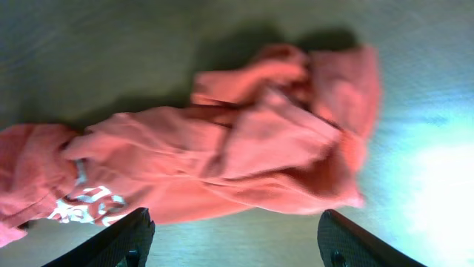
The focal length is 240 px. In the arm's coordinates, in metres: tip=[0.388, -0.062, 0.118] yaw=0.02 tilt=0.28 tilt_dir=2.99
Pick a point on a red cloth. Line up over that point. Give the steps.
Red cloth: pixel (261, 148)
Where the gripper would land: (270, 133)
Offset right in the image: about -0.006 m
Offset up in the image: about -0.014 m
Image right, in the arm's axes = (cos(yaw), sin(yaw)) = (cos(0.02), sin(0.02)) = (1.000, 0.020)
Image up, in the arm's axes = (-sin(yaw), cos(yaw)) = (-0.020, 1.000)
Move = offset right * image right + offset up * image up = -0.006 * (1.000, 0.020) + (-0.014) * (-0.020, 1.000) = (-0.006, -0.014) m
New position = tip + move = (0.388, -0.062) + (-0.006, -0.014) = (0.382, -0.076) m
Length of the move = sqrt((-0.006)^2 + (-0.014)^2) = 0.015 m
Already lined up (within 0.02 m)? 0.015 < 0.02, so yes
